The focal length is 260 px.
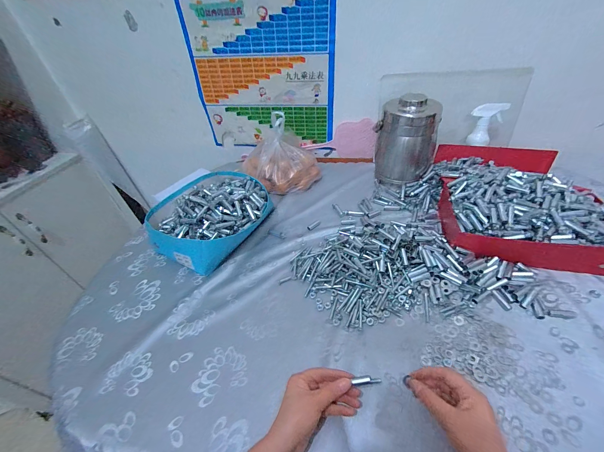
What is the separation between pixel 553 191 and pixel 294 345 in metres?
0.607

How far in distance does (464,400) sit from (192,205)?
0.610 meters

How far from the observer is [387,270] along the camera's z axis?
1.722 ft

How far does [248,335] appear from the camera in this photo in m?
0.476

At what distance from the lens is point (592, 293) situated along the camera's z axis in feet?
1.559

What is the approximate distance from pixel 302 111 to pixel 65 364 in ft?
2.872

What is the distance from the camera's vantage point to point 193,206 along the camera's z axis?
0.618 metres

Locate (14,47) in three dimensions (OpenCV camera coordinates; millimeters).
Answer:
(-917, -570, 822)

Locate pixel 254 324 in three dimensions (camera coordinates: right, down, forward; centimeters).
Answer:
(-9.1, 18.8, 49.1)

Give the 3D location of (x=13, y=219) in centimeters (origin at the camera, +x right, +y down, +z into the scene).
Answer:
(-96.8, -2.1, 86.7)

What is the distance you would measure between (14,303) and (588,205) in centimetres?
178.2

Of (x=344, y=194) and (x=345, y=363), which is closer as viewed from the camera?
(x=345, y=363)

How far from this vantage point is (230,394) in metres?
0.405

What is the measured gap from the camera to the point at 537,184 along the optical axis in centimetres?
54.7

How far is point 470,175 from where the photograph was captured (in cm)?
60.6

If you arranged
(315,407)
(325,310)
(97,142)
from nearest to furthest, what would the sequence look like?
1. (315,407)
2. (325,310)
3. (97,142)

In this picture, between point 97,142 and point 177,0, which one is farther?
point 97,142

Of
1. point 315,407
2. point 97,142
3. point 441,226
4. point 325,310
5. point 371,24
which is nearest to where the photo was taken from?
point 315,407

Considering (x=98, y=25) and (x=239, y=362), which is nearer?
(x=239, y=362)

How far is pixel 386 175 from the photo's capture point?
0.784m

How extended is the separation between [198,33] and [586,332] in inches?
45.15

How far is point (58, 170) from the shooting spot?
1.000 m

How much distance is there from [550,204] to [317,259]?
0.484 m
